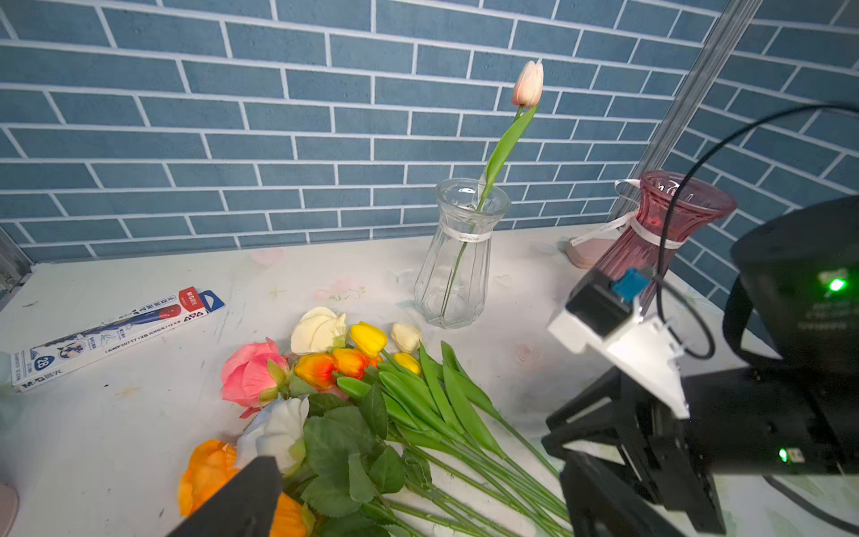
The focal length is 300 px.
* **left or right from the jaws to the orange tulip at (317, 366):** left
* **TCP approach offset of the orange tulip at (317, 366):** 17.8 cm
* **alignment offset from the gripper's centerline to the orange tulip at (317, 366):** 10.4 cm left, 11.7 cm down
